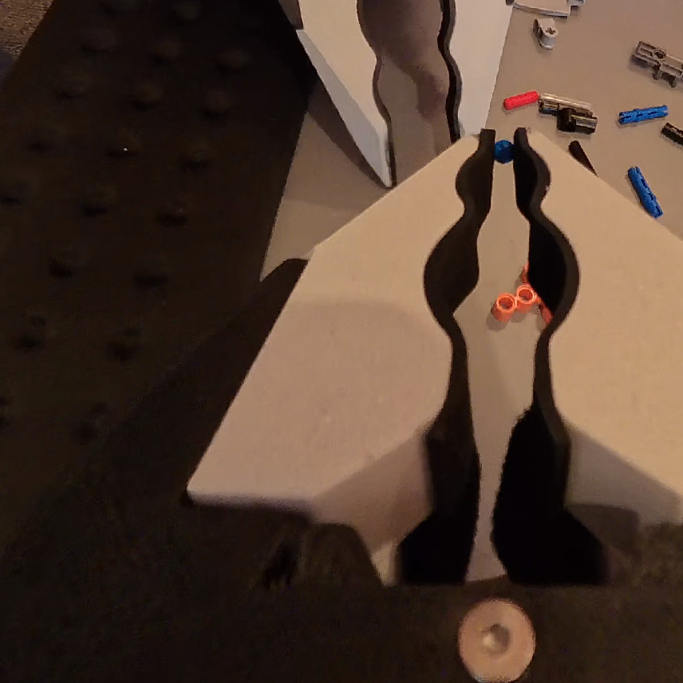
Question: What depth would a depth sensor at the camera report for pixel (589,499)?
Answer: roughly 7.3 cm

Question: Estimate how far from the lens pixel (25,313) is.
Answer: roughly 20.9 cm

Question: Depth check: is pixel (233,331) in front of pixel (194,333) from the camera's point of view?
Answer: yes

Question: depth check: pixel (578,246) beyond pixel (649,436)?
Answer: yes

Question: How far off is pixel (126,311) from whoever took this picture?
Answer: roughly 20.8 cm

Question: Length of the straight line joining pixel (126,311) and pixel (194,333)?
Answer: roughly 2.0 cm

